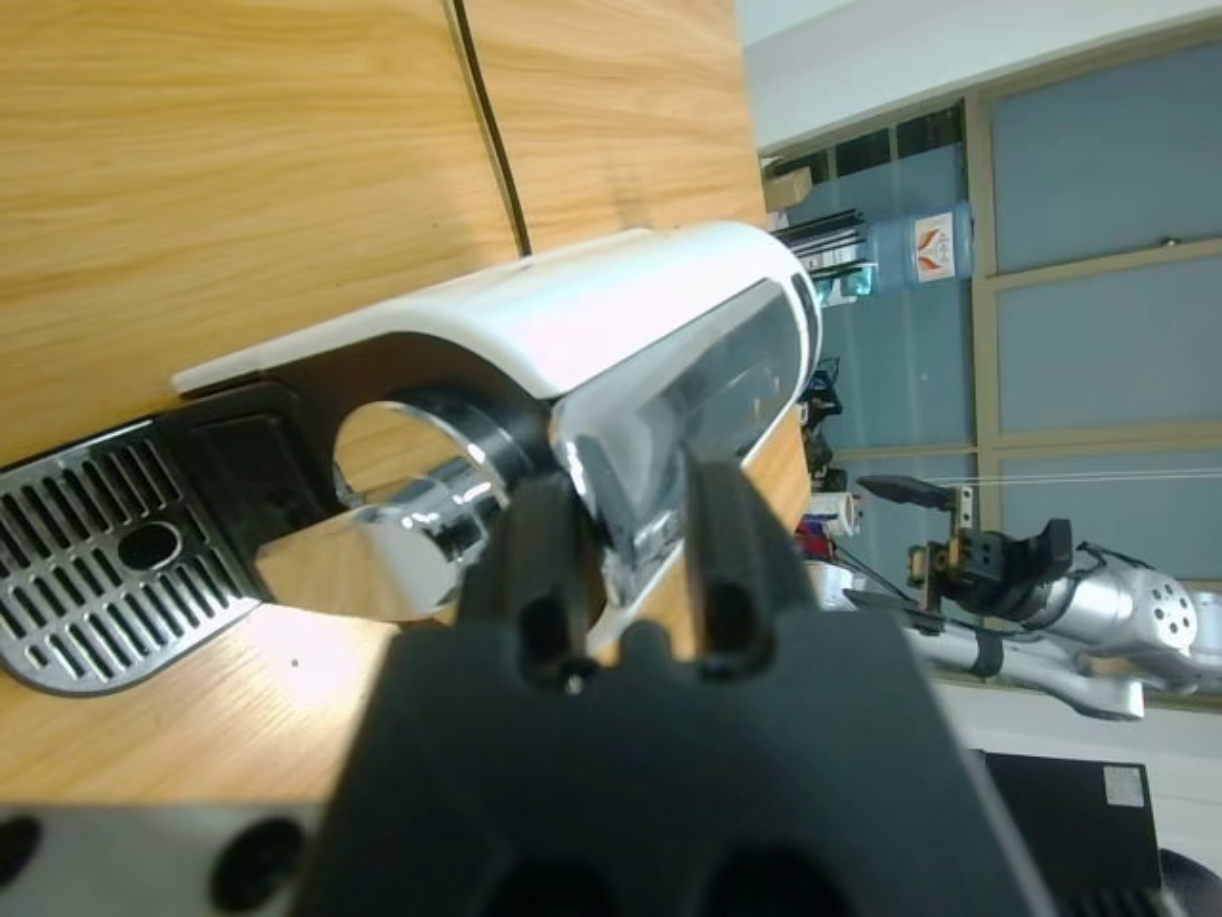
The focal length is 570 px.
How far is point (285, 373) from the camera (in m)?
0.155
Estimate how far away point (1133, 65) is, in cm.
145.3
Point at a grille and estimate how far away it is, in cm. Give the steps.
Location: (121, 577)
Endpoints: (27, 464), (155, 670)
Apparent size = √((155 − 27)² + (670 − 464)²) = 243 px
Actual size ≈ 8.2 cm
Distance = focal length × actual size / apparent size = 570 × 8.2 / 243 = 19.2 cm
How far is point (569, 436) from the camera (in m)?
0.113
